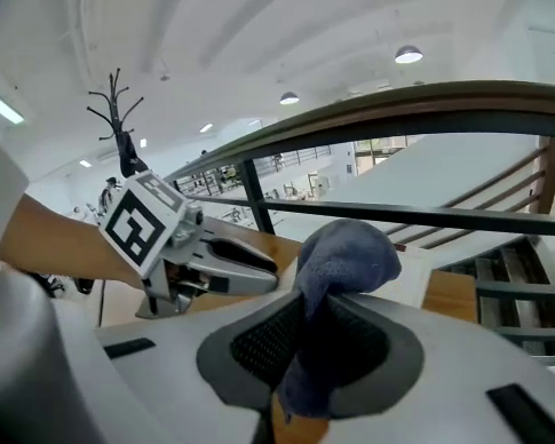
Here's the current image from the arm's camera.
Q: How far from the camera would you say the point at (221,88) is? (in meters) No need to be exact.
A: 5.03 meters
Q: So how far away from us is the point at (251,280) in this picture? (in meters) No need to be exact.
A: 0.19 meters
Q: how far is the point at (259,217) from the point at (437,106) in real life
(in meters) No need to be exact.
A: 0.68 meters
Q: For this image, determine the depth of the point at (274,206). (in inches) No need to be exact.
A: 24 inches
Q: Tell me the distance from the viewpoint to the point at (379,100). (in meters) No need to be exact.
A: 0.20 meters
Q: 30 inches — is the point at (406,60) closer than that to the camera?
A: no
